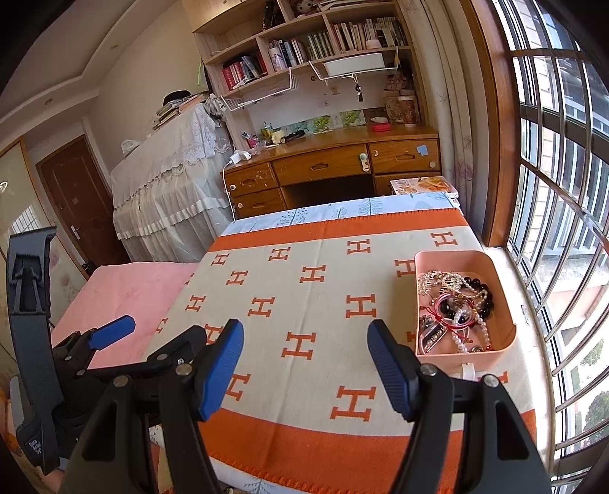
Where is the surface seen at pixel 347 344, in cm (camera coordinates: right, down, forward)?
(5.7, 11.3, 30.0)

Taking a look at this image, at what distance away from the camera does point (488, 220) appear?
731 millimetres

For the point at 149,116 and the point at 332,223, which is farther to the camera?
the point at 149,116

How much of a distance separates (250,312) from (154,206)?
1543 mm

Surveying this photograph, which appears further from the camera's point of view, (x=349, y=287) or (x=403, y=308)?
(x=349, y=287)

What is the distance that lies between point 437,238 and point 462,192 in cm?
75.5

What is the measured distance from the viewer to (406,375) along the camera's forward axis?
0.235 feet

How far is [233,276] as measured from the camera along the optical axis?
19.67 inches

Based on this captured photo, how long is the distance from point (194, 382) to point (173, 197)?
1593 millimetres

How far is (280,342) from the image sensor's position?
1.094 feet

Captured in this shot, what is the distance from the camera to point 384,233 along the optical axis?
18.27 inches

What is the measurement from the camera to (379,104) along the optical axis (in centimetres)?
118.0

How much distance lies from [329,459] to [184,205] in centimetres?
153.3

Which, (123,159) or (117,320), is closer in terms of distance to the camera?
(117,320)

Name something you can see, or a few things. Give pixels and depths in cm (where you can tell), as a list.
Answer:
- barred window [563,189]
- pink box [501,322]: 21.3 cm

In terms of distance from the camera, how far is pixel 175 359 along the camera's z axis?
4.52 inches

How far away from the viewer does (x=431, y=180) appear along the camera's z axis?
0.813 m

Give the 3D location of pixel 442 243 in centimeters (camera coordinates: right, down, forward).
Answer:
(26.1, -3.5, 38.7)
